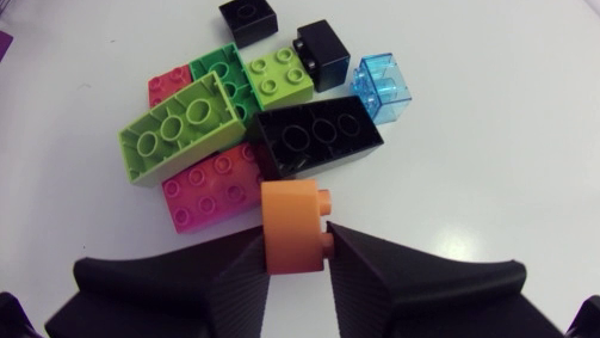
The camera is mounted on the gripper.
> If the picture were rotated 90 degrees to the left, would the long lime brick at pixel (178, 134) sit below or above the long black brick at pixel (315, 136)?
Below.
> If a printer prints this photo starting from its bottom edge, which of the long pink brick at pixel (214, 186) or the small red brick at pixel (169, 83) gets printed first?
The long pink brick.
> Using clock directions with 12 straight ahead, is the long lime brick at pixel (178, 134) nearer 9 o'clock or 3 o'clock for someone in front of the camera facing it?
3 o'clock.
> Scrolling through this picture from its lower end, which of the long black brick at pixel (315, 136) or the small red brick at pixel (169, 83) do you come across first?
The long black brick.
